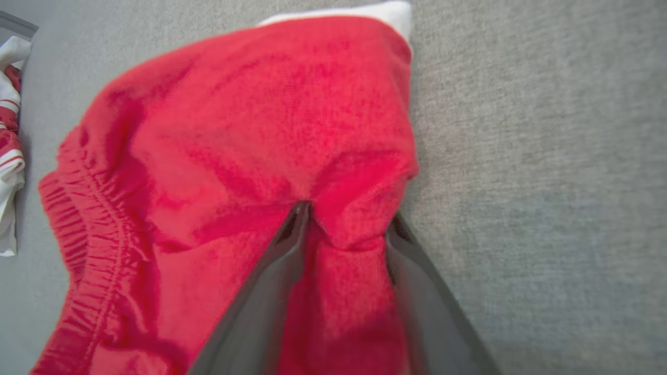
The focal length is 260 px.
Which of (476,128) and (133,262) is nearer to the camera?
(476,128)

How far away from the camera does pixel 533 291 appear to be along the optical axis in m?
0.078

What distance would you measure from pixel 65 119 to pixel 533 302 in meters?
0.351

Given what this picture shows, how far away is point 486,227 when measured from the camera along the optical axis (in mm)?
84

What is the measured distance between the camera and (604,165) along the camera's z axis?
71 millimetres

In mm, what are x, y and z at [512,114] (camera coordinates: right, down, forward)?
(58, -23, 81)

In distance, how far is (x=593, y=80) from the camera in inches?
2.85

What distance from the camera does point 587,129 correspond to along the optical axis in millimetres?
73

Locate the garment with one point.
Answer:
[234, 130]

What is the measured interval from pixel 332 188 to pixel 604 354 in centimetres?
9.8

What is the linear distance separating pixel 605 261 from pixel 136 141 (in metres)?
0.181

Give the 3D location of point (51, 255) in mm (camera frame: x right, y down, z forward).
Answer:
(-266, 65, 228)

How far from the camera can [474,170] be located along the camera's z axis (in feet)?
0.279

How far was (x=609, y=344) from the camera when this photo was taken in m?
0.071

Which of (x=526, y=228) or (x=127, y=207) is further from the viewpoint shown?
(x=127, y=207)

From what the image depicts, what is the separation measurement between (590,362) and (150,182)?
0.186m

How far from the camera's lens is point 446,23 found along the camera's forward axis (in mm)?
90
